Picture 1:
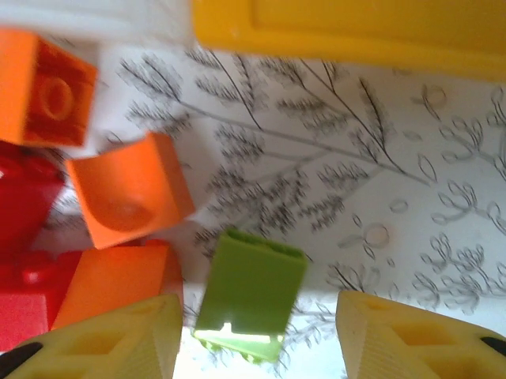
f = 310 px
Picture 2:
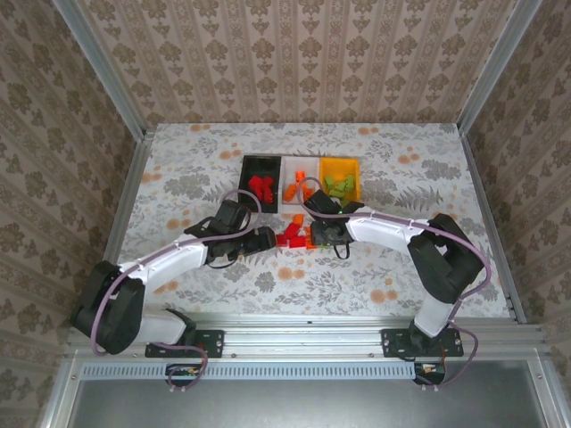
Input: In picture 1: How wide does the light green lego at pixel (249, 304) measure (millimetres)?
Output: approximately 30 mm
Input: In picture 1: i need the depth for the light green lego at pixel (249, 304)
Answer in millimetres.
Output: approximately 105 mm
